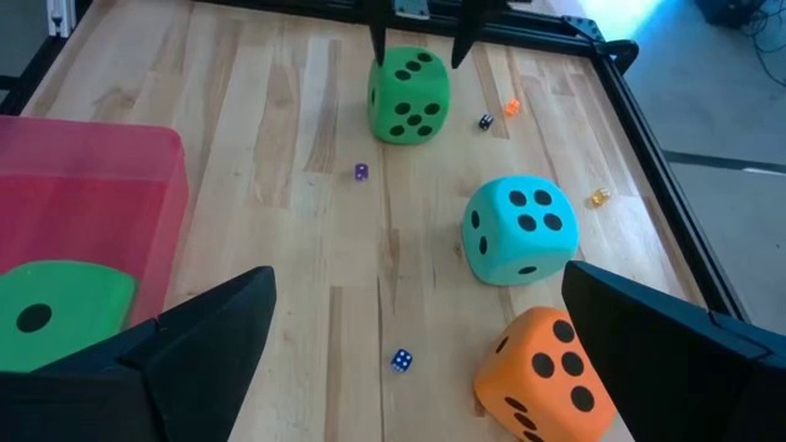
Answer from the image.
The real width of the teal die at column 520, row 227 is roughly 10.3 cm.
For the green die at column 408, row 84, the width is 8.5 cm.
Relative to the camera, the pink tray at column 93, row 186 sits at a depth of 37.0 cm.
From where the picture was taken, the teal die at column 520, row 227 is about 33.8 cm away.
